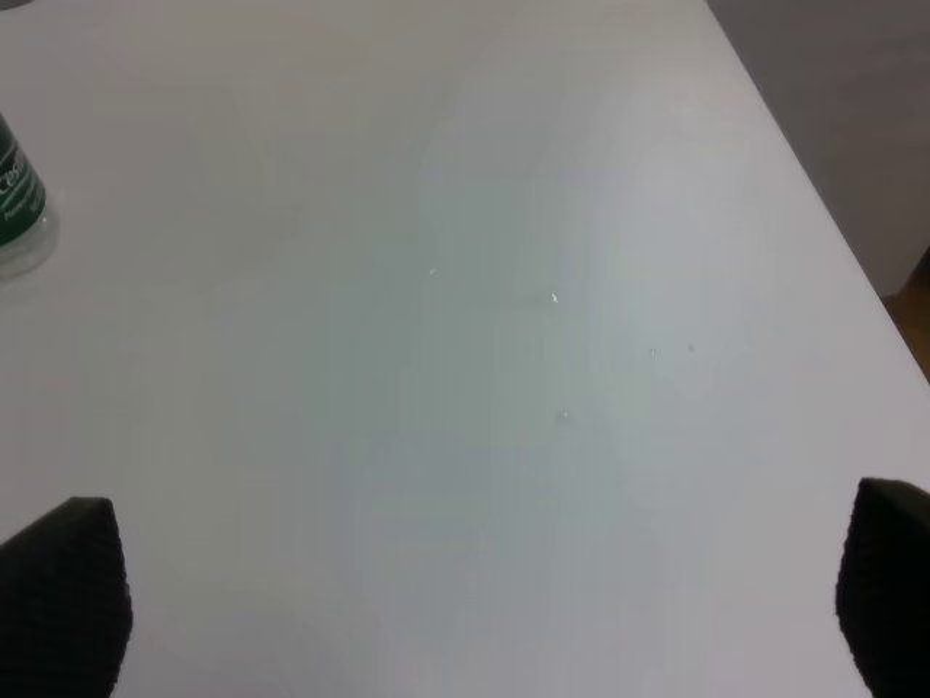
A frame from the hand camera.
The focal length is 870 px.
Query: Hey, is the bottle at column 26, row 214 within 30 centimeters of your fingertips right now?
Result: No
